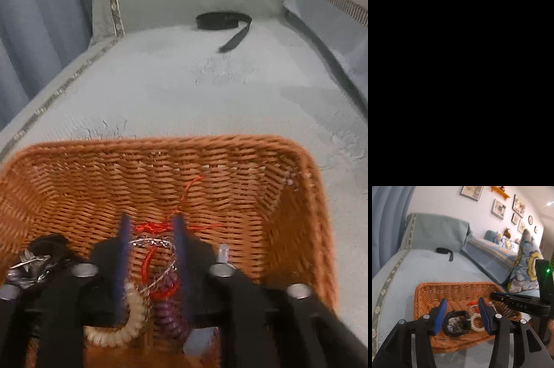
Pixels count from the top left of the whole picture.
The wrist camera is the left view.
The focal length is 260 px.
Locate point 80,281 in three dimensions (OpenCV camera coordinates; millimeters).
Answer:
(-33, 33, 74)

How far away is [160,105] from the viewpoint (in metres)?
0.37

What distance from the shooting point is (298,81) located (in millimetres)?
386

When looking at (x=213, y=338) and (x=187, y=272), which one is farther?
(x=213, y=338)

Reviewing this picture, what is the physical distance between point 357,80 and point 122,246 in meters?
0.43

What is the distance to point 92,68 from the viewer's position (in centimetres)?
57.8

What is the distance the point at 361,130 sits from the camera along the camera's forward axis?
29.1cm

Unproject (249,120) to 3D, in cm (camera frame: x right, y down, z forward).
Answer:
(8.6, -8.1, 31.9)

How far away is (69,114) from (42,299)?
410 millimetres

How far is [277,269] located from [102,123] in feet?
1.03

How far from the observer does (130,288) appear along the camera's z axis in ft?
0.52

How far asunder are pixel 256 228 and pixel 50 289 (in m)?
0.17

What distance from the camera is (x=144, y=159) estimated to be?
0.21 meters

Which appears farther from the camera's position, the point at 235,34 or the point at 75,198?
the point at 235,34

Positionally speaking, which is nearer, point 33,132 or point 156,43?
point 33,132

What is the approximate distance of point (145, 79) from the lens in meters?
0.45

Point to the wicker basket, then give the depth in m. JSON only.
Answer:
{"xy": [71, 181], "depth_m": 0.248}

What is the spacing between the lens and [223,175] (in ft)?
0.68
